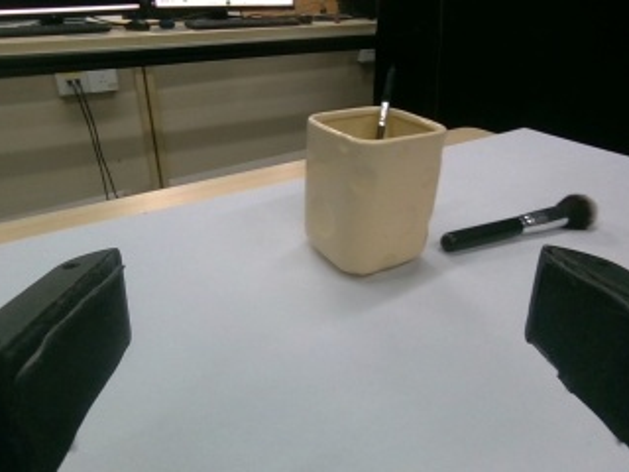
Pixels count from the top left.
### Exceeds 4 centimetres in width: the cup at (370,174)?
yes

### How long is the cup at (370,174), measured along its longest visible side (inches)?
5.4 inches

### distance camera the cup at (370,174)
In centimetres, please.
27.9 centimetres

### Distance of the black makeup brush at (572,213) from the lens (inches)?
15.1 inches

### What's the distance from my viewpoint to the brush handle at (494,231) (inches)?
14.4 inches

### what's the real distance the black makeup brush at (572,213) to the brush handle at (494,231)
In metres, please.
0.085 metres

